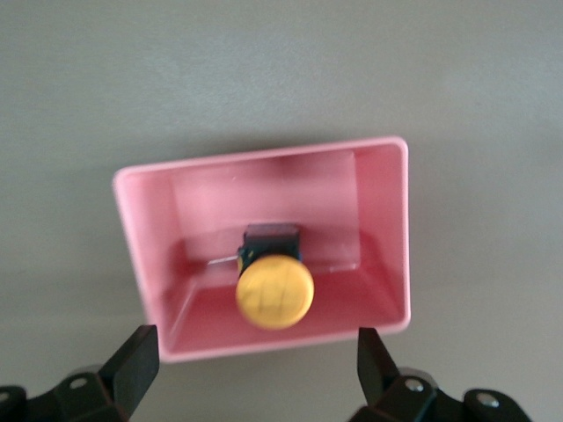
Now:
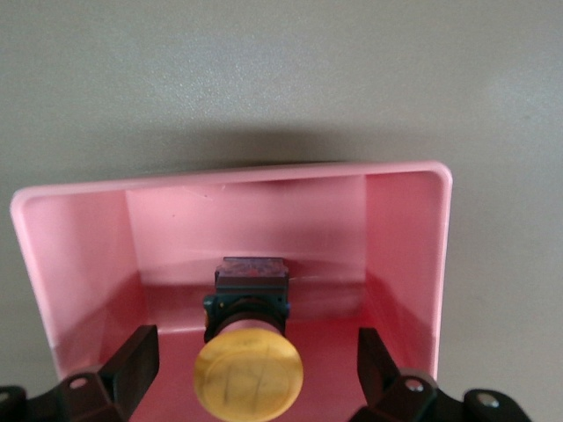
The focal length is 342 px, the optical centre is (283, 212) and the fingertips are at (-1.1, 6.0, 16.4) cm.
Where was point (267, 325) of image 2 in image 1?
[286, 256]
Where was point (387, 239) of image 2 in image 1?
[371, 202]
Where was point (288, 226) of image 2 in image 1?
[297, 197]
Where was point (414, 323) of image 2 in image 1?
[393, 265]
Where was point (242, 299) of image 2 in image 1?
[265, 248]
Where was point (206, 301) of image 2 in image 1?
[240, 250]
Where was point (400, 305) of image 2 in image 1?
[384, 252]
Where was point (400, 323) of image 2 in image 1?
[384, 267]
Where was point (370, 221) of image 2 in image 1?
[359, 191]
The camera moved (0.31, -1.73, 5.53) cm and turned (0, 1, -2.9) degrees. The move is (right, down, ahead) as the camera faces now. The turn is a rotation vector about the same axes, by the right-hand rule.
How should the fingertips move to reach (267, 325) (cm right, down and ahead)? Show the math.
In image 1: (286, 256)
Lens distortion: small
Without the rotation = (286, 256) rotated by (0, -1, 2.9) degrees = (278, 256)
Parallax in y = 256 − 325 = -69 px
Pixels from centre = 256 − 212 = 44 px
Depth = (focal length × move down − pixels from centre × move ahead) ÷ parallax = (342 × (-1.73) − 44 × 5.53) ÷ (-69) = (-591.66 − 243.32) ÷ (-69) = -834.98 ÷ (-69) = 12.1 cm
Right of the camera = (x − centre x) × depth ÷ focal length = (267 − 283) × 12.1 ÷ 342 = -0.6 cm
Down from the camera = (y − centre y) × depth ÷ focal length = (325 − 212) × 12.1 ÷ 342 = 4.0 cm
Offset = (right, down, depth) − fingertips = (-0.6, 4.0, 12.1) − (-1.1, 6.0, 16.4) = (0.5, -2.0, -4.3) cm
Between the fingers? no
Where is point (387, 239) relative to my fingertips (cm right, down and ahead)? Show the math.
In image 1: (371, 202)
Lens distortion: small
Without the rotation = (371, 202) rotated by (0, -1, 2.9) degrees = (365, 206)
Parallax in y = 206 − 239 = -33 px
Pixels from centre = 206 − 212 = -6 px
Depth = (focal length × move down − pixels from centre × move ahead) ÷ parallax = (342 × (-1.73) − (-6) × 5.53) ÷ (-33) = (-591.66 − (-33.18)) ÷ (-33) = -558.48 ÷ (-33) = 16.9 cm
Right of the camera = (x − centre x) × depth ÷ focal length = (387 − 283) × 16.9 ÷ 342 = 5.1 cm
Down from the camera = (y − centre y) × depth ÷ focal length = (239 − 212) × 16.9 ÷ 342 = 1.3 cm
Offset = (right, down, depth) − fingertips = (5.1, 1.3, 16.9) − (-1.1, 6.0, 16.4) = (6.2, -4.7, 0.5) cm
Between the fingers? no
